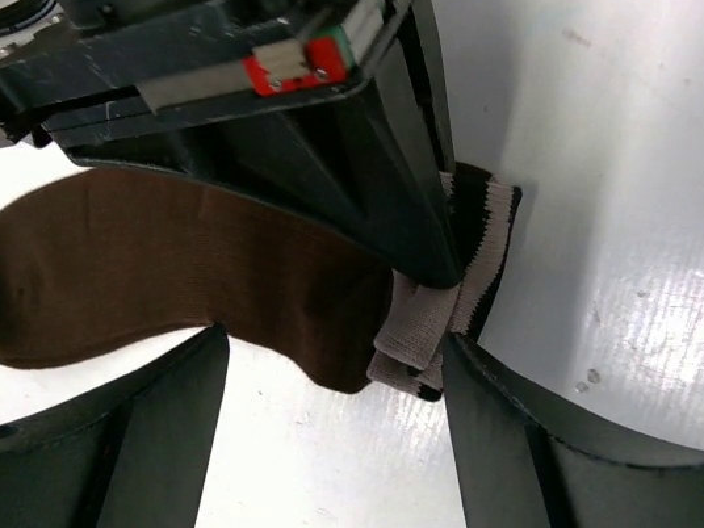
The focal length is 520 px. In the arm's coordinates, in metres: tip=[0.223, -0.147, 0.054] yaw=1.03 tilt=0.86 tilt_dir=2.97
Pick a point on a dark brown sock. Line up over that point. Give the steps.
Dark brown sock: at (107, 259)
Going straight down, the gripper lands at: (379, 320)
Gap right in the image ≈ -0.134 m
Gap up in the image ≈ 0.017 m
Image right, in the arm's axes = (cos(yaw), sin(yaw)) = (cos(1.03), sin(1.03)) = (0.515, 0.857)
Image up, in the arm's axes = (-sin(yaw), cos(yaw)) = (-0.857, 0.515)
Move = gap right * image right + gap up * image up = -0.134 * (0.515, 0.857) + 0.017 * (-0.857, 0.515) = (-0.084, -0.106) m
New position = tip + move = (0.223, -0.147) + (-0.084, -0.106) = (0.139, -0.253) m
Length of the move = sqrt((-0.084)^2 + (-0.106)^2) = 0.135 m
Already lined up (within 0.02 m)? 0.135 >= 0.02, so no
